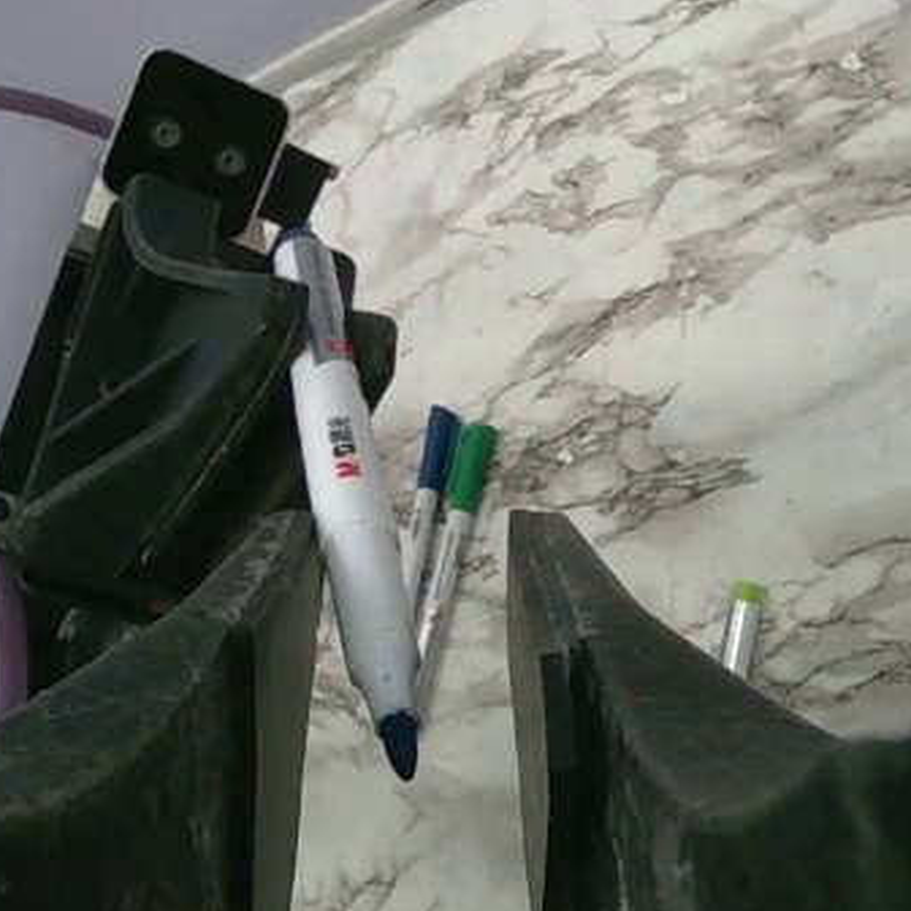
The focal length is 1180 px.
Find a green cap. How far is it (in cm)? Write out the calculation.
Position in the image: (464, 492)
Endpoints: (460, 507), (482, 423)
Span in pixels = √((482 - 460)² + (507 - 423)²) = 87 px
Physical span ≈ 3.9 cm
Depth = focal length × physical span / span in pixels = 1180 × 3.9 / 87 = 52.9 cm
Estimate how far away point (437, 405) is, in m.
0.552
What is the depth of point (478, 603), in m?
0.503
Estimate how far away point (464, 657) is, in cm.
49.7
